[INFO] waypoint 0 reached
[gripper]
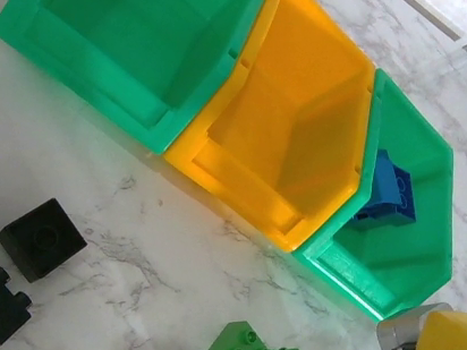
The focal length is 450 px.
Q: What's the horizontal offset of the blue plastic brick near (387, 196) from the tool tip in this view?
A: 5.9 inches right, roughly.
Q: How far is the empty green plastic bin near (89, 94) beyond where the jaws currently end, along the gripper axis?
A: 7.4 inches along the approach axis.
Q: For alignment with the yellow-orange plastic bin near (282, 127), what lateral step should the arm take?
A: Best guess: 3.0 inches right.
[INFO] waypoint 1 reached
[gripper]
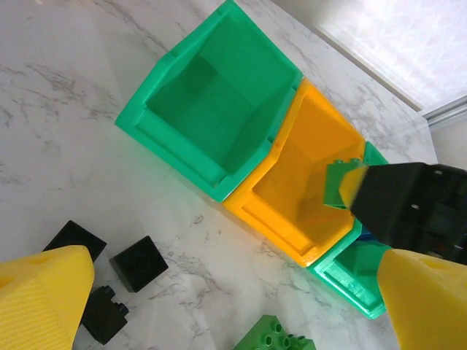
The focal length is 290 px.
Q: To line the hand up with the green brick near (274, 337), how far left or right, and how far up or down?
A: Approximately 1.4 inches right and 7.6 inches down.
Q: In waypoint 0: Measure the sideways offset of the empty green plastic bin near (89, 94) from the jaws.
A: Approximately 2.5 inches left.
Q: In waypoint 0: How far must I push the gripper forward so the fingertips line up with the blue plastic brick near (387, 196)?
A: 9.4 inches.
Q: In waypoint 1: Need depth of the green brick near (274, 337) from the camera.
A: I'd estimate 10.6 inches.
